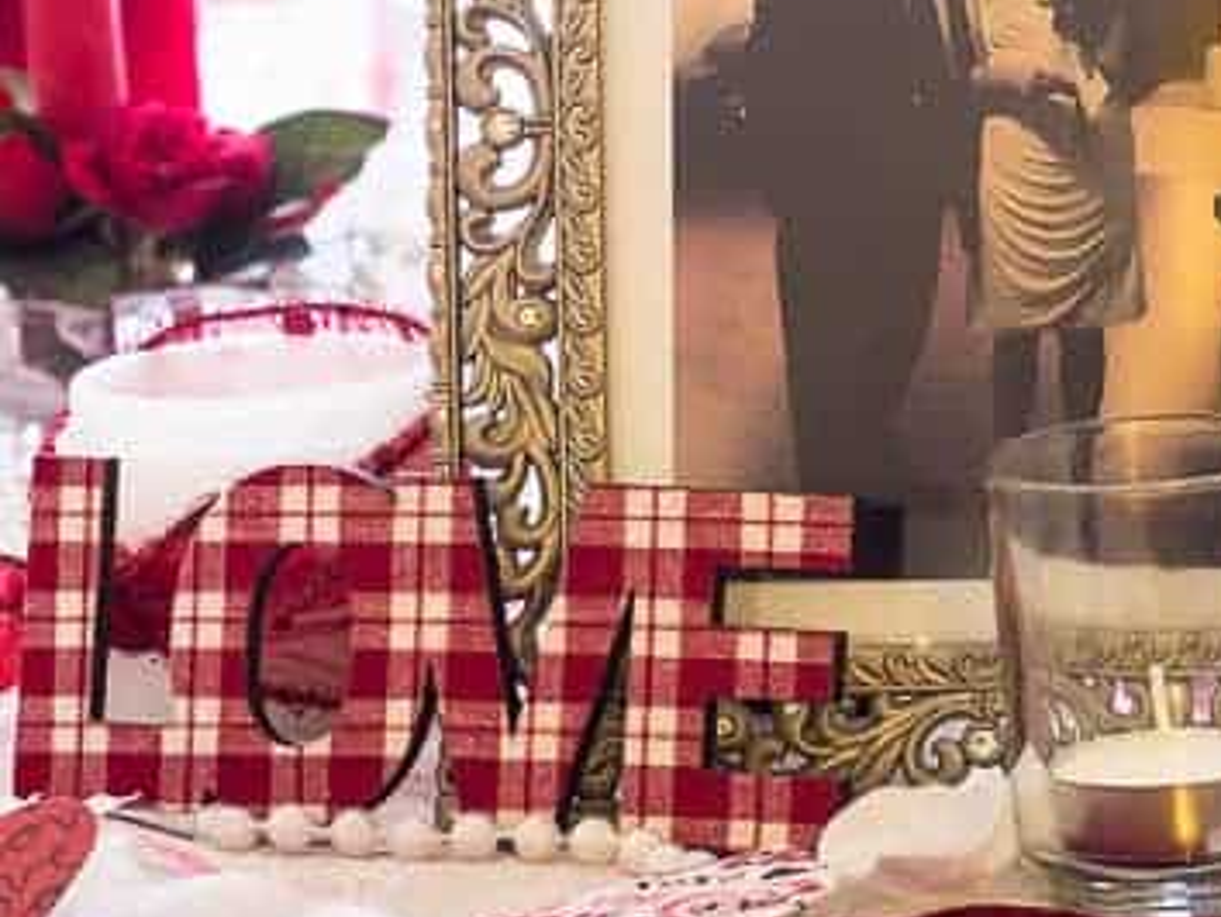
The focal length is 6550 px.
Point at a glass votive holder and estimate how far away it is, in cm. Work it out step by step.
Pixel: (1164, 660)
Endpoints: (1150, 422), (1177, 915)
Apparent size = √((1177 − 1150)² + (915 − 422)²) = 494 px
Physical size ≈ 7.4 cm
Depth = focal length × physical size / apparent size = 6550 × 7.4 / 494 = 98.1 cm
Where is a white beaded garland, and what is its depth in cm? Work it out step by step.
Pixel: (439, 842)
Endpoints: (194, 825), (698, 856)
Apparent size = √((698 − 194)² + (856 − 825)²) = 505 px
Physical size ≈ 7.9 cm
Depth = focal length × physical size / apparent size = 6550 × 7.9 / 505 = 102.5 cm
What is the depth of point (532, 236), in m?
1.054
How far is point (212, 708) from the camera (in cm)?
104.2
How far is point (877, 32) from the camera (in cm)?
104.3
